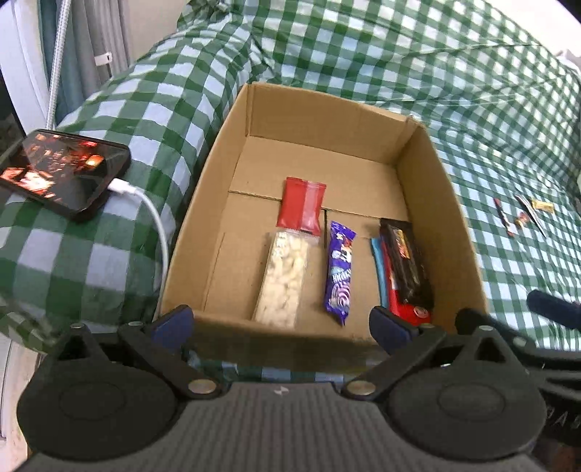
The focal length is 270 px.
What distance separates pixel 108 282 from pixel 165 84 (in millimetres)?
246

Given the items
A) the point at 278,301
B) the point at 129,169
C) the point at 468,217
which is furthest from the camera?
the point at 468,217

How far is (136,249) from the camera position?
0.18 metres

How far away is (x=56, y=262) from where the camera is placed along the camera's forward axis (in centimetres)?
13.9

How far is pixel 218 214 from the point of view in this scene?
30.5 cm

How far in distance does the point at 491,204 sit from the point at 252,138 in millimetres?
530

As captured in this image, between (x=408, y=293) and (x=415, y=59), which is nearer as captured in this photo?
(x=408, y=293)

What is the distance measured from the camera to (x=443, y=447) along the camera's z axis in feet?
0.11

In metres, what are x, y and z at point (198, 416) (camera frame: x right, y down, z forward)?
(-0.018, 0.038, 0.047)

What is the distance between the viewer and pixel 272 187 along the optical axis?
366mm

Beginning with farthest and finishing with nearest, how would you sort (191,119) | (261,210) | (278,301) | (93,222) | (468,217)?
(468,217) → (261,210) → (191,119) → (278,301) → (93,222)

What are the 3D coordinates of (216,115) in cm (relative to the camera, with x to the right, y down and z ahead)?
(-8.9, -17.2, 32.9)

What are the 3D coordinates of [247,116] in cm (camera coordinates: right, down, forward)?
(-5.5, -19.4, 38.3)

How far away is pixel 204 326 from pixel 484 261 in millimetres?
464

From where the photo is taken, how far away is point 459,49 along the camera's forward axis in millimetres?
427

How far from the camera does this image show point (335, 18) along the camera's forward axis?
0.44 meters

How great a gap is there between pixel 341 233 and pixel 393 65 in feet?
1.58

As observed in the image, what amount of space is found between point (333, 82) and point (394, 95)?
0.487ft

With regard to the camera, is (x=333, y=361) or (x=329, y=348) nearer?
(x=329, y=348)

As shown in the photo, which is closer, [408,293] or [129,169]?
[129,169]

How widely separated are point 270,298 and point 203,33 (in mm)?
485

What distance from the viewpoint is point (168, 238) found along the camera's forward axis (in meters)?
0.23

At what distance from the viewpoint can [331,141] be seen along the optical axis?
413 millimetres
